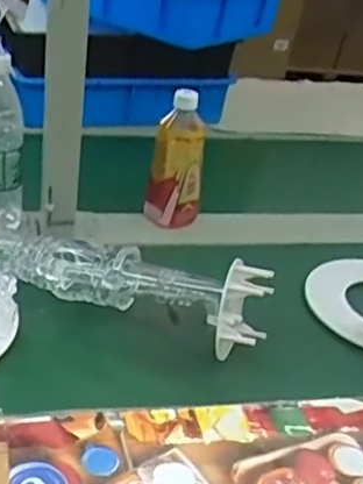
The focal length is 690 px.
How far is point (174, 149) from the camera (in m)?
0.909
